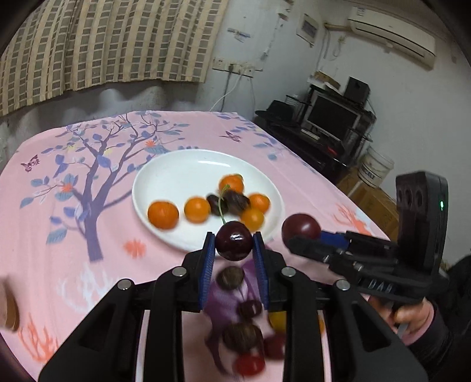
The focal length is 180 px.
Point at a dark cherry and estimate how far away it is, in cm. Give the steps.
Position in the image: (234, 241)
Endpoints: (220, 228), (247, 255)
Span in pixels = sqrt((247 - 220)^2 + (255 - 228)^2) = 38 px
Physical span: about 2.7 cm
Distance from the camera = focal length * physical span / span in pixels = 180 * 2.7 / 38 = 12.8 cm
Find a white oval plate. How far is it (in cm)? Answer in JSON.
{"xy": [174, 177], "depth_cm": 33.3}
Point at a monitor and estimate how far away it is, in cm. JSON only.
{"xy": [329, 117], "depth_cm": 125.6}
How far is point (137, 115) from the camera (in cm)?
49.7
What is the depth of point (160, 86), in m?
0.86
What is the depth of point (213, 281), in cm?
20.8
